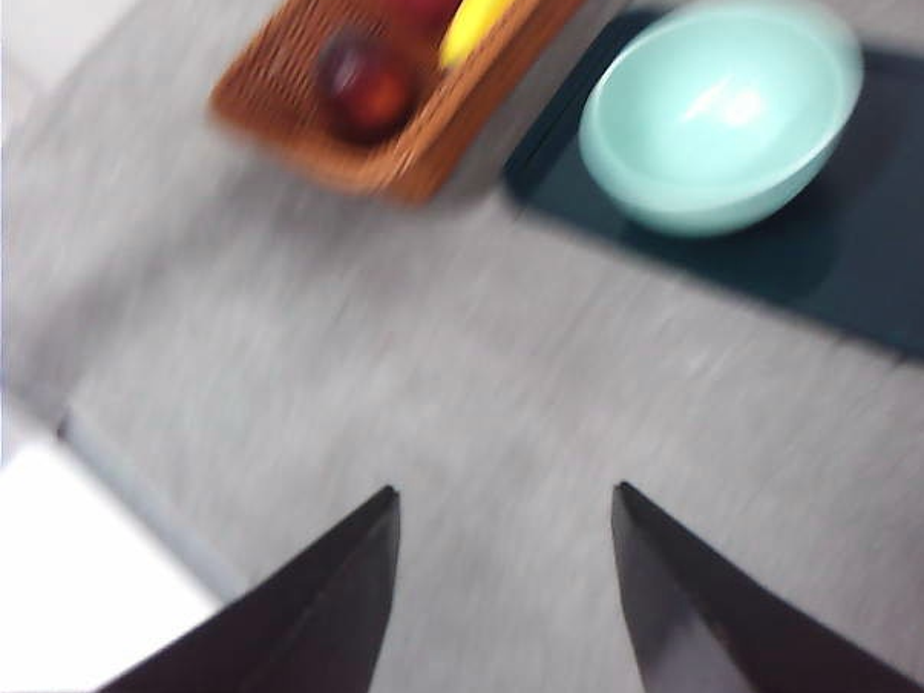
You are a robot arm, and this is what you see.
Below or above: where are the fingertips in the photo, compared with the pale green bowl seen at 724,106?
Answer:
Below
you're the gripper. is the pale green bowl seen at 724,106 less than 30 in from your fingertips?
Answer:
Yes
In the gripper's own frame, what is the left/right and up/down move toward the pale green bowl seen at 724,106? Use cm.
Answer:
Right by 12.2 cm, up by 5.5 cm
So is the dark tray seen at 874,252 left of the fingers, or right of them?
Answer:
Right
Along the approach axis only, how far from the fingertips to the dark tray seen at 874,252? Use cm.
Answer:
21.4 cm
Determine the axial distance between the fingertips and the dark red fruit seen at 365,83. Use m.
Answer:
0.362 m
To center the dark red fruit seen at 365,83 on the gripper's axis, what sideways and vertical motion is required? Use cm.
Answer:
Left by 8.6 cm, up by 6.6 cm
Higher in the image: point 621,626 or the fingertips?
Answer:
The fingertips
